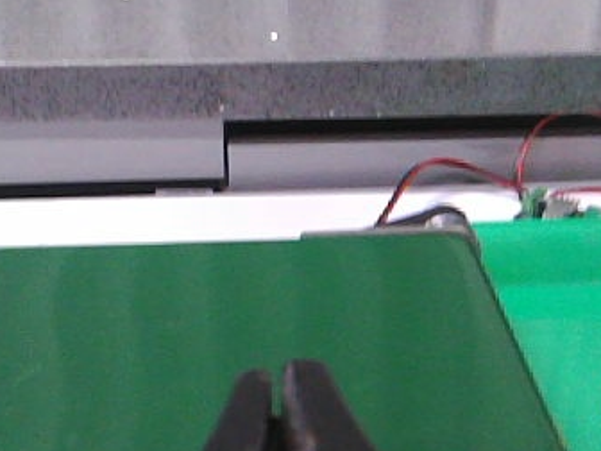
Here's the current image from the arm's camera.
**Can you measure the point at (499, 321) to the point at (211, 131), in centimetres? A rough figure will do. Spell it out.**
twenty-eight centimetres

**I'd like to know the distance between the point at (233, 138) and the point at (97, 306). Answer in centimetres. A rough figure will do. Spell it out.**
twenty-five centimetres

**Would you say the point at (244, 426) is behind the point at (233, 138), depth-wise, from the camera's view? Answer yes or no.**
no

